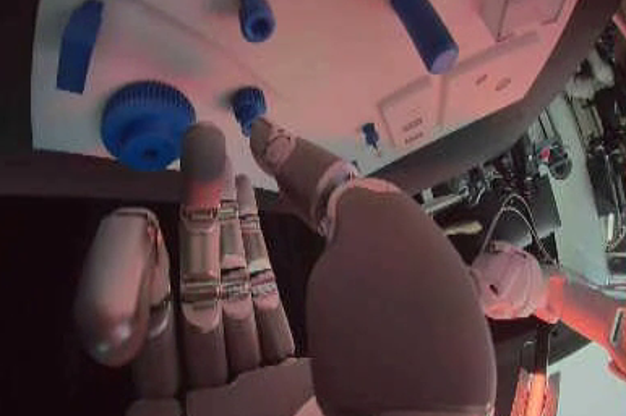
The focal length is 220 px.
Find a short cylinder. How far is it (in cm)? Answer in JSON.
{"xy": [255, 15], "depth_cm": 6.2}
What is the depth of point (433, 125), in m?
0.225
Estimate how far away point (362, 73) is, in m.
0.135
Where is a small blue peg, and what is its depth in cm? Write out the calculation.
Position in the image: (250, 109)
Edges: (234, 116), (264, 103)
Size in the image = sqrt((264 - 234)**2 + (116 - 103)**2) = 33 px
True size ~ 2.0 cm
Distance from the camera = focal length * true size / size in the image = 220 * 2.0 / 33 = 13.3 cm
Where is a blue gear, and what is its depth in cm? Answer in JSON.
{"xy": [148, 123], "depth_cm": 10.0}
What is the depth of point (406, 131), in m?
0.223
